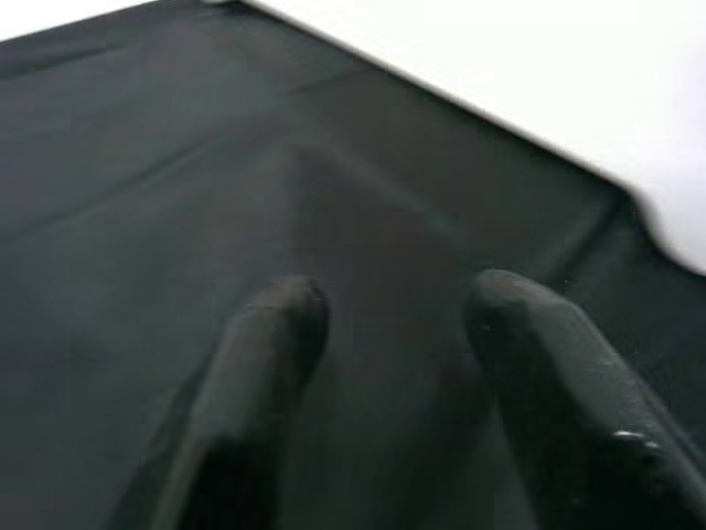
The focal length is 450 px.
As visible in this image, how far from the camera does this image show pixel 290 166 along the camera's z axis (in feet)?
0.701

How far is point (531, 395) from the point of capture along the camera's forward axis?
6.6cm

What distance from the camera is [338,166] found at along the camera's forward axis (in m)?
0.209

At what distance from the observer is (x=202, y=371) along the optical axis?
0.215 feet

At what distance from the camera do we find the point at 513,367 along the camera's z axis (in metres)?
0.071

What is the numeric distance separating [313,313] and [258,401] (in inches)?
1.10

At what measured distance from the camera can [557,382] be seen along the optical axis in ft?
0.205

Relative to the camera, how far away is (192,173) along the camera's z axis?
0.220 m

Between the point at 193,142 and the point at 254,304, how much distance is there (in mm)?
189

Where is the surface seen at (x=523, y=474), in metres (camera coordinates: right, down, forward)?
(0.025, 0.032, 0.067)

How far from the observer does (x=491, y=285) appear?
0.085 metres

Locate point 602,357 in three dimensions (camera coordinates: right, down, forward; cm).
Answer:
(3.6, 1.4, 6.5)

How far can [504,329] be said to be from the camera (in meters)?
0.075

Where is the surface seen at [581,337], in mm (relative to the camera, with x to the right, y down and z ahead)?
(35, 11, 68)

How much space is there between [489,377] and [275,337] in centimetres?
3.9
